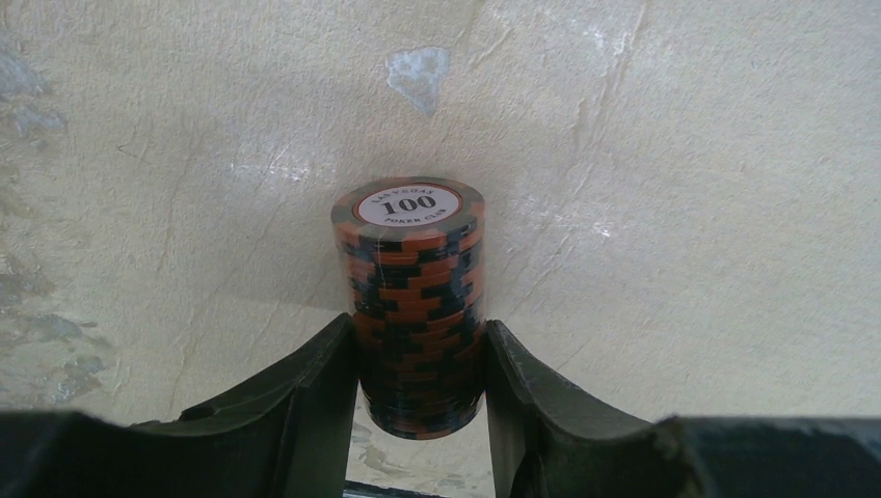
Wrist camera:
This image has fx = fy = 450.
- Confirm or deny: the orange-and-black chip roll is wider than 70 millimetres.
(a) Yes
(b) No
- b
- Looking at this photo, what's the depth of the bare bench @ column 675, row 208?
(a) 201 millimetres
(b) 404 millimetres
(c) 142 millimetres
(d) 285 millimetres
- c
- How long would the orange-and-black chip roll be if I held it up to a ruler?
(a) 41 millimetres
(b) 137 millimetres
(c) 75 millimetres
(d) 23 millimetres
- c
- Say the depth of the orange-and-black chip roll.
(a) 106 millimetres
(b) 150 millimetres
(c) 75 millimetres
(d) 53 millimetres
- a
